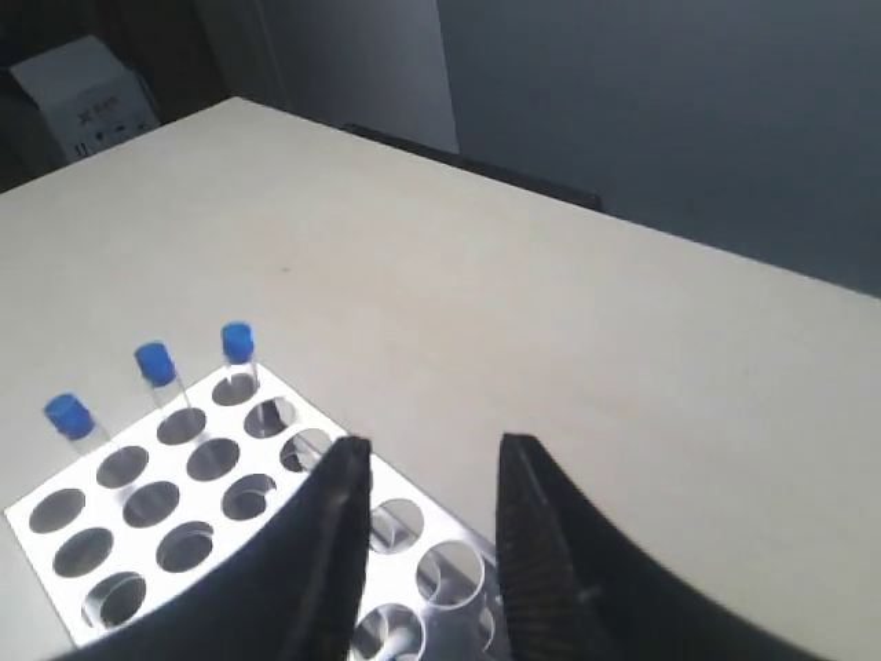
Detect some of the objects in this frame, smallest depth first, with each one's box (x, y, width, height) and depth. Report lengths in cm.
clear vial blue cap: [44, 394, 51, 47], 24.3 cm
clear vial blue cap: [135, 342, 41, 45], 26.4 cm
clear vial blue cap: [222, 322, 33, 43], 26.7 cm
white box: [0, 36, 158, 139], 141.1 cm

